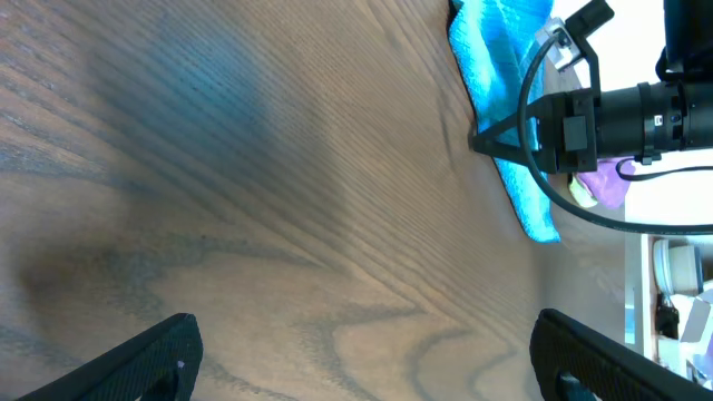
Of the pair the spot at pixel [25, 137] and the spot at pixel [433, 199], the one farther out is the spot at pixel [433, 199].
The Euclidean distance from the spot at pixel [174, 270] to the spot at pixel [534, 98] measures 339 mm.
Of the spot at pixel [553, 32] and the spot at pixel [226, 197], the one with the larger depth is the spot at pixel [553, 32].
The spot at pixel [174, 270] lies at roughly 161 mm from the camera.
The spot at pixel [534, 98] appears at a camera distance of 348 mm.
